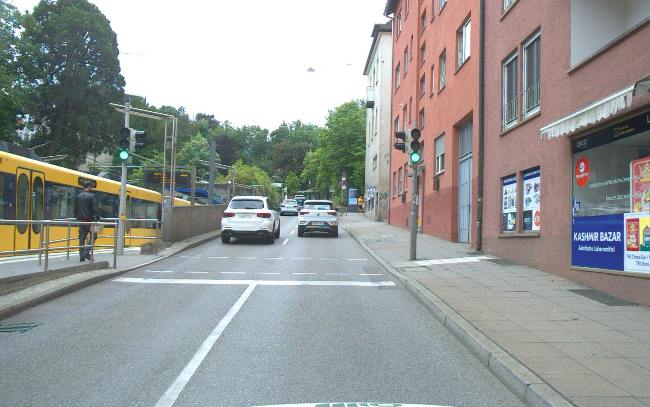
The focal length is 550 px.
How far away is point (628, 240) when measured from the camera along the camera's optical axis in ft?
26.0

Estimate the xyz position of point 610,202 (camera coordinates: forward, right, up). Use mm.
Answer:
(9511, 4875, -46)

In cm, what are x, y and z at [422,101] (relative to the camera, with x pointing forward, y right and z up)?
(2422, 409, 418)

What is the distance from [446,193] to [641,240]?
1121 centimetres

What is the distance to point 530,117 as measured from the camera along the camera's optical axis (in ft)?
38.0

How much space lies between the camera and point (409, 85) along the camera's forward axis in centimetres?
2705

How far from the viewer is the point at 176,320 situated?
22.8 feet

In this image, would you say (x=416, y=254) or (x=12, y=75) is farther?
(x=12, y=75)

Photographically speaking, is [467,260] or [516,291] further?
[467,260]

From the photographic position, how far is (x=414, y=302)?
8.28 metres

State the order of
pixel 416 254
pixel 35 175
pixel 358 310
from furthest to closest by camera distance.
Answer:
pixel 35 175
pixel 416 254
pixel 358 310

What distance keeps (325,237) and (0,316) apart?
16958 millimetres

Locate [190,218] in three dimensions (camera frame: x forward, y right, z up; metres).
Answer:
(18.82, -4.81, -0.61)

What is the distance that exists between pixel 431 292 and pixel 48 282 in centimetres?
609

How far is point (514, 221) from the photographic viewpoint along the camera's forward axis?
12.6 meters

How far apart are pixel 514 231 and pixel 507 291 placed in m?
4.51

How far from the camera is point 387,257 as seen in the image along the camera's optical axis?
46.7 feet

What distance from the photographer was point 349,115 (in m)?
61.1

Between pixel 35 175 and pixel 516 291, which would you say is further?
pixel 35 175

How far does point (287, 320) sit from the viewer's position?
23.0 ft

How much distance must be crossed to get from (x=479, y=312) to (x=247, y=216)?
12.5m

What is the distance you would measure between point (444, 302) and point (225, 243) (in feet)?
40.3

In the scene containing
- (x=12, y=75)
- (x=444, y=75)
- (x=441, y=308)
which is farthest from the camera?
(x=12, y=75)
